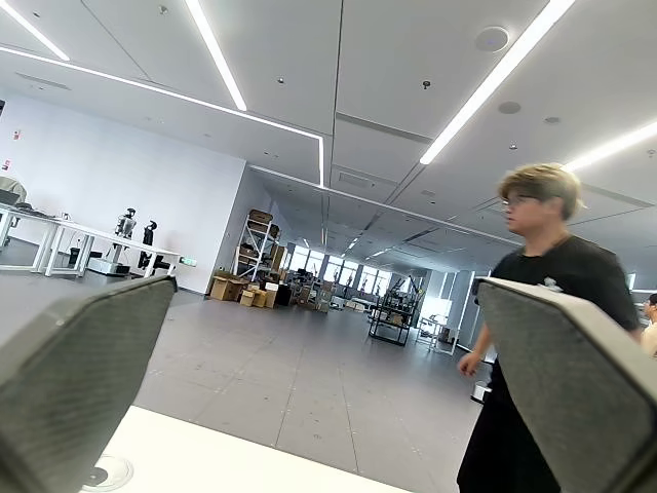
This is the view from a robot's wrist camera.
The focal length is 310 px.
- Checking: how far is point [515, 316] from my camera right now, in metres? Roughly is fine. Tell me briefly.
- That's 0.08 m.
- What's the depth to point [555, 459], in metres? Roughly is fine. Tell me briefly.
- I'd estimate 0.06 m.
- Given point [420, 60] and point [158, 417], return the one closer to the camera. Tell me briefly.
- Should be point [158, 417].
- Distance of point [318, 469] relative to point [615, 279], in metres? Roughly is fine. Tell me briefly.
- Around 0.89 m.
